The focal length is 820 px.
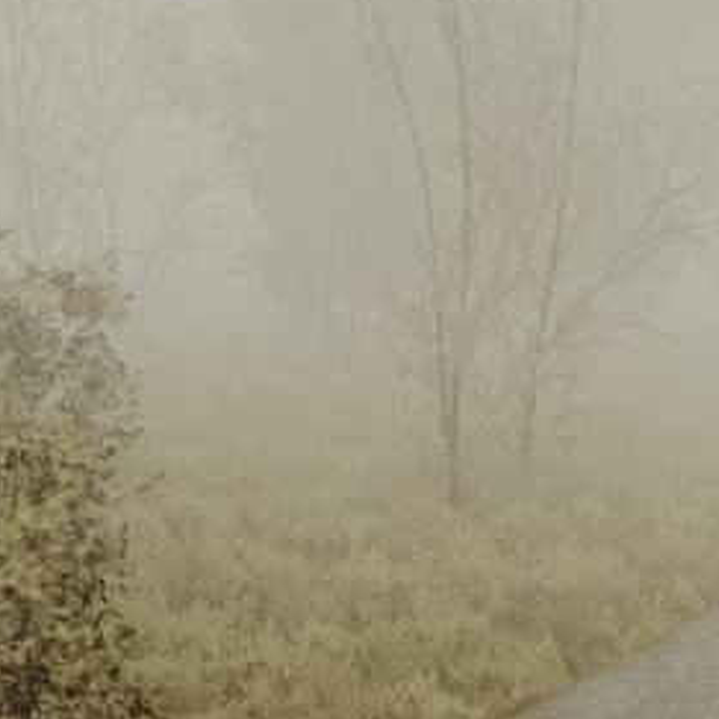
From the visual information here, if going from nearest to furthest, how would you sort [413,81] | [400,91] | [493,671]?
1. [493,671]
2. [400,91]
3. [413,81]

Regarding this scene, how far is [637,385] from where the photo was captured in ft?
55.1

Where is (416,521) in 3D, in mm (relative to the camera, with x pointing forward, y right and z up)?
(8906, 604, -1830)

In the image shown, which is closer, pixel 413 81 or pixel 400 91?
pixel 400 91

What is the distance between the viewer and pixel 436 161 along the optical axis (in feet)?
57.5

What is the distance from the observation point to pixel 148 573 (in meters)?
6.99

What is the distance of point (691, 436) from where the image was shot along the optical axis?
13.0 meters

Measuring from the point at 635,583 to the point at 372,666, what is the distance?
263 cm

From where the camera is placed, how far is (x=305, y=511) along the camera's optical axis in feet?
30.6

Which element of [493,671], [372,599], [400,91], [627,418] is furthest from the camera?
[627,418]

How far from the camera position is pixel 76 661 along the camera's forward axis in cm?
437

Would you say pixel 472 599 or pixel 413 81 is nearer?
pixel 472 599

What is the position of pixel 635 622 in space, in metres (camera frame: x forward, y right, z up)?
(7.38, 2.49, -2.43)

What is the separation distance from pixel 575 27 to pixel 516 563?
6.48 m

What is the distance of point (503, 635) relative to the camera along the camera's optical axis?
6.46 meters

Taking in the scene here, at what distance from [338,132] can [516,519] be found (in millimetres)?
13712

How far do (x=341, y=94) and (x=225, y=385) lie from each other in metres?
6.73

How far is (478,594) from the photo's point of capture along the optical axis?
24.6ft

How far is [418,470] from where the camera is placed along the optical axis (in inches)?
423

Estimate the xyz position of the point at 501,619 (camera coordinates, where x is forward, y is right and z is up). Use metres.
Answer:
(7.42, 1.30, -2.44)

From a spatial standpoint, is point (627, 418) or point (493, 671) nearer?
point (493, 671)

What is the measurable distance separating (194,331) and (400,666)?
18.3 m

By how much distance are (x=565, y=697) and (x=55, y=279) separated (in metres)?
6.41
